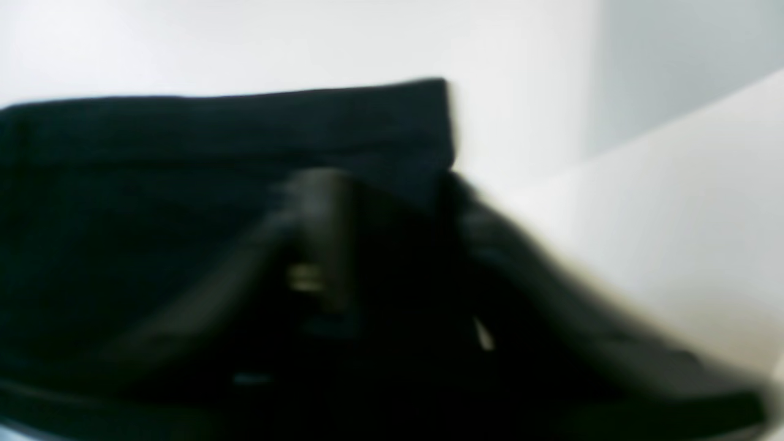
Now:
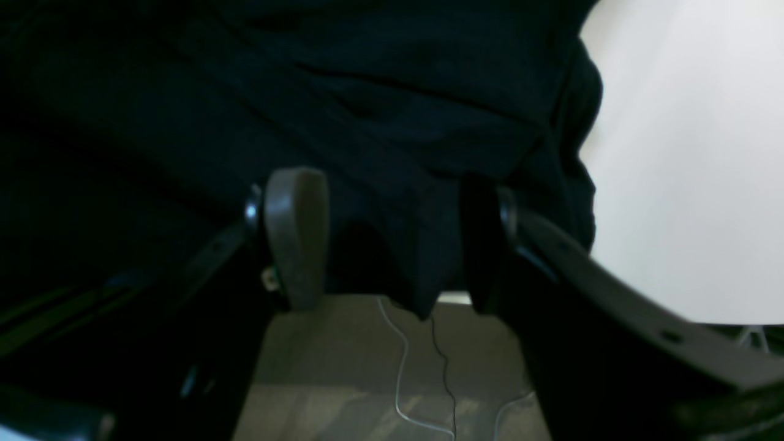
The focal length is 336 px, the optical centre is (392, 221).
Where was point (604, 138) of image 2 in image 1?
out of view
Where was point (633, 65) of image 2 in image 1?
out of view
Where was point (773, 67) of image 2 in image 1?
out of view
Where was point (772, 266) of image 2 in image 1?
out of view
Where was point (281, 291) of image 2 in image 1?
on the gripper
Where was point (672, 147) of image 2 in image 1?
out of view
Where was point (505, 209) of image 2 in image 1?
on the gripper
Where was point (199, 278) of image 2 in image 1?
on the gripper
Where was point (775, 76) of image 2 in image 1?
out of view
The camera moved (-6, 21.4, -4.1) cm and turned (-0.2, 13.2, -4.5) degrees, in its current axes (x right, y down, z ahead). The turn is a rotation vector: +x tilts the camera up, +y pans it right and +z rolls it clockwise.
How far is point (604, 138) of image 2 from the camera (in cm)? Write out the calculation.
In image 1: out of view, so can't triangulate
Depth ~ 19.3 cm
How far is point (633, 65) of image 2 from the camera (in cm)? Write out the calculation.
In image 1: out of view, so can't triangulate
Depth ~ 19.3 cm
